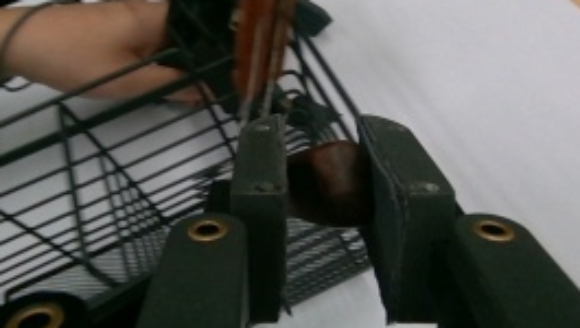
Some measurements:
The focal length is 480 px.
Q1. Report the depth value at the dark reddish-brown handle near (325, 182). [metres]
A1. roughly 0.094 m

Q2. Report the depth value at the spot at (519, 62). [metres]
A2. roughly 0.338 m

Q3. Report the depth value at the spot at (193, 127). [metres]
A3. roughly 0.350 m

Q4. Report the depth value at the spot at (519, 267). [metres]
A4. roughly 0.064 m

